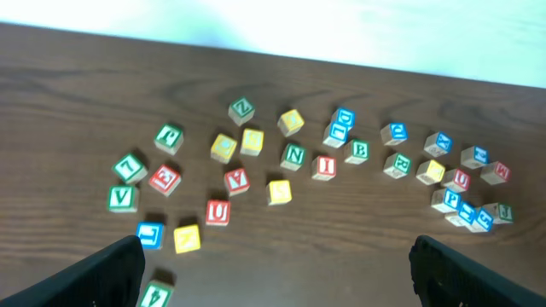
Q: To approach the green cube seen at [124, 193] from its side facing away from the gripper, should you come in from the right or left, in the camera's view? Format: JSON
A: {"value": "left"}
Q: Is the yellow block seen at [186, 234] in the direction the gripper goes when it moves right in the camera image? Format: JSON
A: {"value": "no"}
